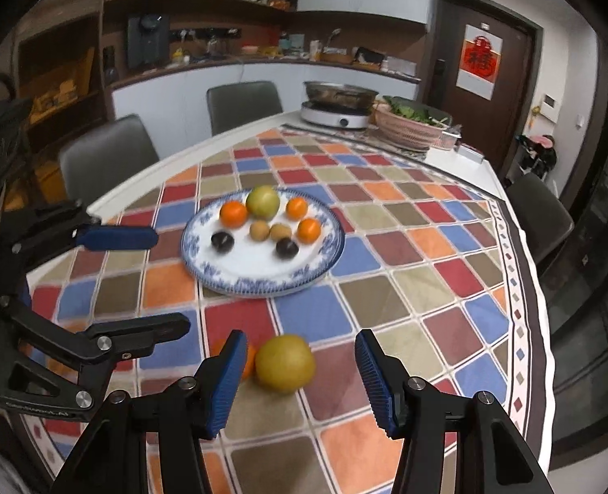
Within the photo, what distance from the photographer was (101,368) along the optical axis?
7.0cm

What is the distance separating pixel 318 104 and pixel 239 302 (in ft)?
2.50

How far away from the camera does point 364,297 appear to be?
0.903 ft

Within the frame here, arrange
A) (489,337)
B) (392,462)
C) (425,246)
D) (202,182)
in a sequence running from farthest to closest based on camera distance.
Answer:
(202,182)
(425,246)
(489,337)
(392,462)

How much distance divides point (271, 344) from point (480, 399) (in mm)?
154

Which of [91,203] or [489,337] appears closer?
[489,337]

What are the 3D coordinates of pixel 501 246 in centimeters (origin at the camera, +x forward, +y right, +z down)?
(38.4, 39.1, -1.1)

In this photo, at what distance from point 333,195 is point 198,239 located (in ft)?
0.79

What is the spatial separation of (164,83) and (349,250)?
3.664 ft

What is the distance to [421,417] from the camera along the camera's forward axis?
0.188 ft

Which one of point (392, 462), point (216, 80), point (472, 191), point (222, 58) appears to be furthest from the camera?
point (222, 58)

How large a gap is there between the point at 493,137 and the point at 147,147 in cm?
249.0

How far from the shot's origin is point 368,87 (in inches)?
62.34

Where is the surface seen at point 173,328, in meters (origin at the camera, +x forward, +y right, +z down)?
(0.106, -0.064, 0.039)

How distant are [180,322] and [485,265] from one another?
16.74 inches

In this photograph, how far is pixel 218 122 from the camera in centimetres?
83.8

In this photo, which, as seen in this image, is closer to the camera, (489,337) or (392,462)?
(392,462)

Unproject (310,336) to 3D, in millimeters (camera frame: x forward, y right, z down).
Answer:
(234, 6, 87)

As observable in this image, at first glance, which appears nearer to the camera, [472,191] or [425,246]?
[425,246]

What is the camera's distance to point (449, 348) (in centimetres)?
22.8

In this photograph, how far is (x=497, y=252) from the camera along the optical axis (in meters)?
0.37

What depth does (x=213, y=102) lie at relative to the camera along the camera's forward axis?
802mm

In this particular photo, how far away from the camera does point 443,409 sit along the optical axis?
6.0cm
